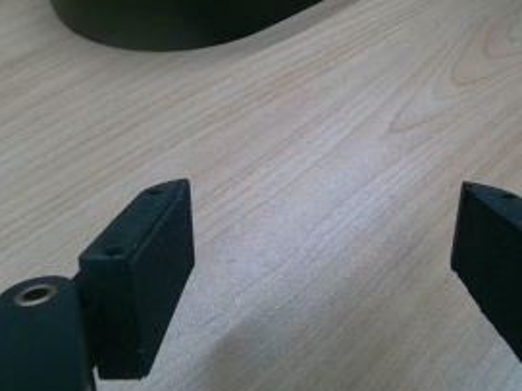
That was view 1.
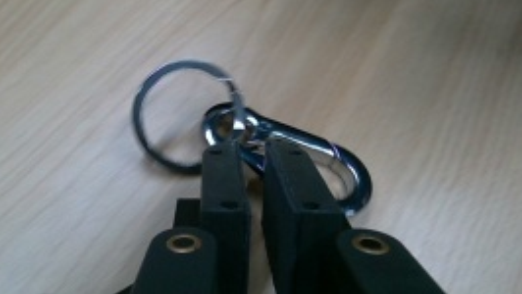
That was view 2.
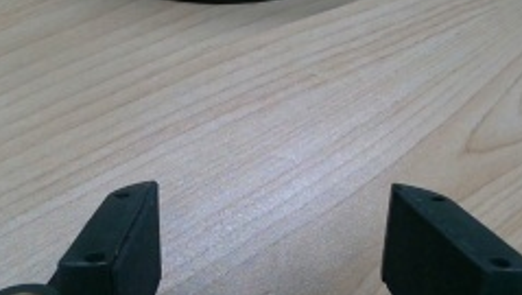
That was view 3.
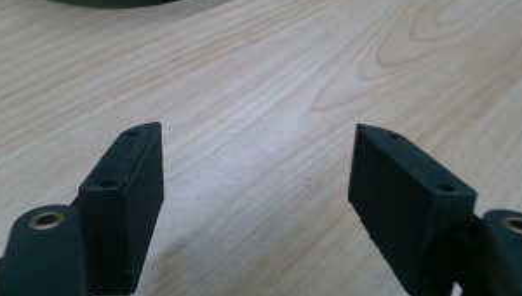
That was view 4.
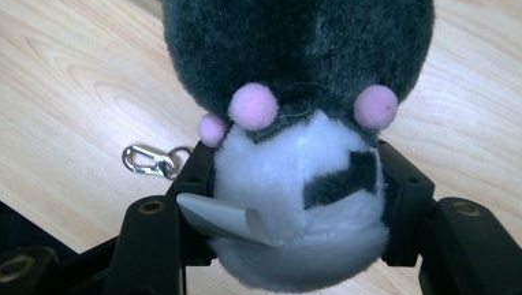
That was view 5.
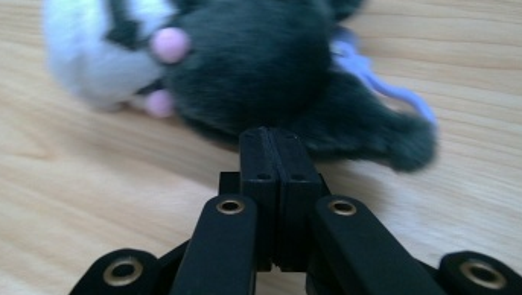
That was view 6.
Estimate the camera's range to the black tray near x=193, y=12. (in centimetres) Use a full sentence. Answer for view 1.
The black tray near x=193, y=12 appears at a camera distance of 19.2 centimeters.
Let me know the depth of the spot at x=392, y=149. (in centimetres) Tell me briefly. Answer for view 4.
The scene depth at the spot at x=392, y=149 is 8.6 centimeters.
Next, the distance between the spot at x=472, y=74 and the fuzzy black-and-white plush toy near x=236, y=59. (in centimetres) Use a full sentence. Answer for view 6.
The fuzzy black-and-white plush toy near x=236, y=59 lies at a distance from the spot at x=472, y=74 of about 10.7 centimeters.
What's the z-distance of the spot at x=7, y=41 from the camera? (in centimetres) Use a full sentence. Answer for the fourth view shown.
Measured from the camera, the spot at x=7, y=41 is 15.6 centimeters away.
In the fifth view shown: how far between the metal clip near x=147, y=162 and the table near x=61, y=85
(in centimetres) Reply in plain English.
Straight-line distance, the metal clip near x=147, y=162 to the table near x=61, y=85: 10.4 centimeters.
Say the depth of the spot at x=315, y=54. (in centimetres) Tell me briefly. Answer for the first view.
The scene depth at the spot at x=315, y=54 is 20.0 centimeters.
